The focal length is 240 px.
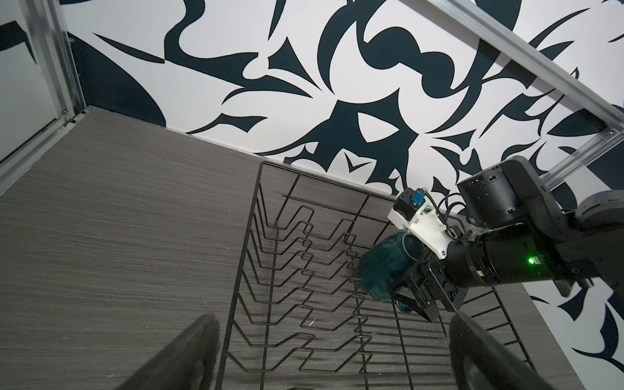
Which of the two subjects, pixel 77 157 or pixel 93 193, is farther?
pixel 77 157

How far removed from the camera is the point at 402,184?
708 mm

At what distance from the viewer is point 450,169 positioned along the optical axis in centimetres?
67.2

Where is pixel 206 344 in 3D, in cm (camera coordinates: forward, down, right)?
(8.7, 4.9, -3.6)

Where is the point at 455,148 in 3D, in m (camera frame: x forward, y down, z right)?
(0.623, -0.120, 0.395)

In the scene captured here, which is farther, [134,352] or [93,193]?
[93,193]

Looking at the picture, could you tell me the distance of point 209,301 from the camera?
1.159 feet

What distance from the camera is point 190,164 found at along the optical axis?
0.490 meters

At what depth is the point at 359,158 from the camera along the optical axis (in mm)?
635

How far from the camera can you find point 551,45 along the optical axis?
44.5cm

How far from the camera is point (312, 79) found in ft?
1.618

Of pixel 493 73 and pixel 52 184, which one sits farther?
pixel 493 73

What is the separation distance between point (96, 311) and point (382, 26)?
58.5cm

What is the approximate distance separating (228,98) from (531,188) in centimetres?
52.4

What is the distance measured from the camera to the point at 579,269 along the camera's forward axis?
189mm

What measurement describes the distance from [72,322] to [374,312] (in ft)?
1.359

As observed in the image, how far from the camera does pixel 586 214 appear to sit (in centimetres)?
18.7

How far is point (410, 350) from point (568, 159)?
72.9 centimetres

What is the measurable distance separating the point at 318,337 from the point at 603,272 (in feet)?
1.092

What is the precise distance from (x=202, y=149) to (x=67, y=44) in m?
0.253

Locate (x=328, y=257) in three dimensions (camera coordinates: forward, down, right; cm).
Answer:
(47.1, 11.5, 3.6)

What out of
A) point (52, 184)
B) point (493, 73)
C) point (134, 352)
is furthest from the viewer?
point (493, 73)

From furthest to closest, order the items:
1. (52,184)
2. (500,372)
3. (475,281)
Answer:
(52,184), (475,281), (500,372)
